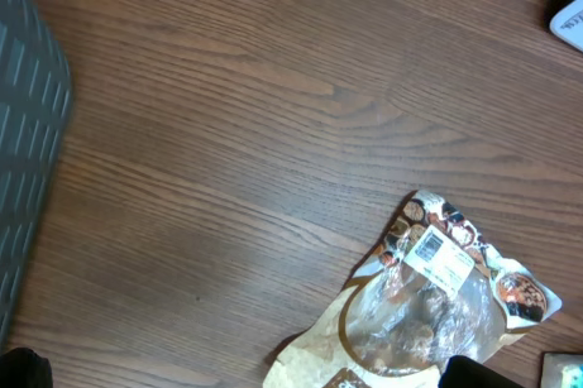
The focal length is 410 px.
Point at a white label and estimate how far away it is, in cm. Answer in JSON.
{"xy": [438, 258], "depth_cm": 34.8}
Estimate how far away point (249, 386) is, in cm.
38.0
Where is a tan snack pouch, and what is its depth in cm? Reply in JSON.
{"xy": [440, 301], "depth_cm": 34.4}
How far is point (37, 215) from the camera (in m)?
0.351
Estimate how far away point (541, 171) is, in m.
0.379
